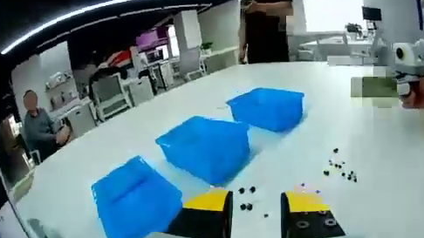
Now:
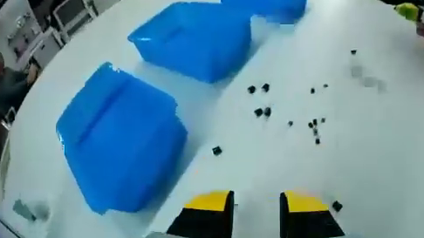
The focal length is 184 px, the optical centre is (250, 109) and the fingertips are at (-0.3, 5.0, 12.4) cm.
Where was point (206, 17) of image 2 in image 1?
[215, 131]
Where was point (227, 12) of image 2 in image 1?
[231, 127]
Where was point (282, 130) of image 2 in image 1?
[260, 219]
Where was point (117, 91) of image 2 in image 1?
[143, 179]
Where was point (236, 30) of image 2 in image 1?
[234, 143]
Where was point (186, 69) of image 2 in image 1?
[196, 171]
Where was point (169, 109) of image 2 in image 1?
[177, 199]
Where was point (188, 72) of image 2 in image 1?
[198, 174]
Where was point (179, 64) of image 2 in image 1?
[191, 166]
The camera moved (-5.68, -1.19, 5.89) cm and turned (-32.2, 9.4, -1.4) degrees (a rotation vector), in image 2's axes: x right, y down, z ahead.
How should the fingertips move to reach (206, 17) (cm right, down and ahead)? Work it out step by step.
Same point in image 1: (215, 131)
Lens distortion: too large to triangulate
Depth by eye ~ 27.7 cm
Right of the camera ~ -7.5 cm
Down from the camera ~ -15.5 cm
From the fingertips = (right, down, depth) - fingertips = (-7.5, -15.5, 27.7) - (-0.3, 5.0, 12.4) = (-7.2, -20.5, 15.3) cm
Is that point where the fingertips would close? no
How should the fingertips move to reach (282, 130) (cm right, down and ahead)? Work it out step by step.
Same point in image 1: (260, 219)
Lens distortion: noticeable, but triangulation still works here
Without the rotation = (260, 219) rotated by (32.2, -9.4, 1.4) degrees = (229, 105)
Parallax in x = 229 - 282 = -53 px
Pixels from centre = 229 - 250 = -21 px
Depth = (focal length * move right - pixels from centre * move ahead) / parallax = (184 * (-5.68) - (-21) * 5.89) / (-53) = (-1045.12 - (-123.69)) / (-53) = -921.43 / (-53) = 17.4 cm
Right of the camera = (x - centre x) * depth / focal length = (282 - 250) * 17.4 / 184 = 3.0 cm
Down from the camera = (y - centre y) * depth / focal length = (130 - 109) * 17.4 / 184 = 2.0 cm
From the fingertips = (right, down, depth) - fingertips = (3.0, 2.0, 17.4) - (-0.3, 5.0, 12.4) = (3.3, -3.0, 5.0) cm
Is that point where the fingertips would close? no
